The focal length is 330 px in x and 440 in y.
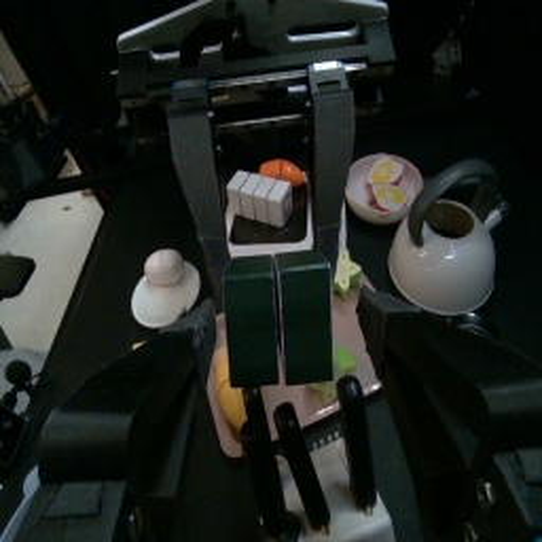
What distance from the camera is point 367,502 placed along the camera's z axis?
188 mm

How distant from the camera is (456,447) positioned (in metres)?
0.10

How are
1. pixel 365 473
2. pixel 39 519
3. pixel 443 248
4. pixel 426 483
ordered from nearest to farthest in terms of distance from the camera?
pixel 39 519 → pixel 426 483 → pixel 365 473 → pixel 443 248

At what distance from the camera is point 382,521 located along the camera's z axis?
186 millimetres

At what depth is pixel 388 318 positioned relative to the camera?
0.12 meters

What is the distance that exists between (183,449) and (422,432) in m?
0.08

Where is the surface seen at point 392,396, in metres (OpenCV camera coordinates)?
(0.044, 0.034, 0.119)

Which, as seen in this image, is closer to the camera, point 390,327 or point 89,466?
point 89,466

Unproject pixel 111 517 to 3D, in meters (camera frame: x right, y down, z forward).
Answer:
(-0.032, 0.037, 0.067)

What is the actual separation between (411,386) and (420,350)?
23 millimetres

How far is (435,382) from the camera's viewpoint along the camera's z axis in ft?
0.30

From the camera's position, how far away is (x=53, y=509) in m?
0.07

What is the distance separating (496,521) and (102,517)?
83 millimetres

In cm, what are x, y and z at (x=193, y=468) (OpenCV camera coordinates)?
(-8.7, 16.7, 37.4)

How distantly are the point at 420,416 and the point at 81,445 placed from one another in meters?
0.10

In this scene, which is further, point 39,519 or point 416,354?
point 416,354

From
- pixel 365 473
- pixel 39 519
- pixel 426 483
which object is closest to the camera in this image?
pixel 39 519

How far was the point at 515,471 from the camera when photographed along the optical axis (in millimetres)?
69

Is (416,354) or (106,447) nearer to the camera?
(106,447)

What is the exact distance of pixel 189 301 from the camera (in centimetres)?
52.0

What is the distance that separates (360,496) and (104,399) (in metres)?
0.16

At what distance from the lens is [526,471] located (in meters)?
0.07
